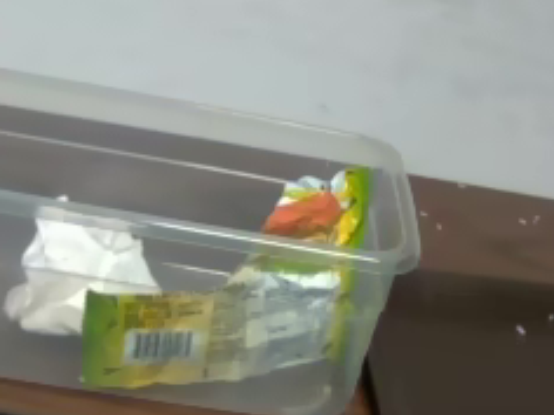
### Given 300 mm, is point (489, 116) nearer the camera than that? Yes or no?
No

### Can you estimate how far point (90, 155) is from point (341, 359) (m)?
0.181

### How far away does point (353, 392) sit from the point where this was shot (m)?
0.364

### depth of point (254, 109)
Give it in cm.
61.8

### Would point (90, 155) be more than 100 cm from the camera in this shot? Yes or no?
No

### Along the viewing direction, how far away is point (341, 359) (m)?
0.339

